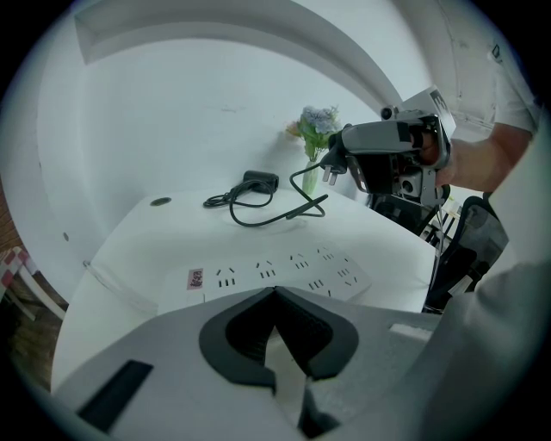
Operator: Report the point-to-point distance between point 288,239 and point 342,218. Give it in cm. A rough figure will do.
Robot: 21
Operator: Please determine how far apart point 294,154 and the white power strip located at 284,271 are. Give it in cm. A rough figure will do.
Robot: 56
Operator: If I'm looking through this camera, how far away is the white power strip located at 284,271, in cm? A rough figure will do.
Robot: 14
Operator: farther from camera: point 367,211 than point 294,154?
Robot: no
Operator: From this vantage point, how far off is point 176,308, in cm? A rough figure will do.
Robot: 9
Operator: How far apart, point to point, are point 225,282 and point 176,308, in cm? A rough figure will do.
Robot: 6
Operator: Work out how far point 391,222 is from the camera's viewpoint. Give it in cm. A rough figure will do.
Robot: 37
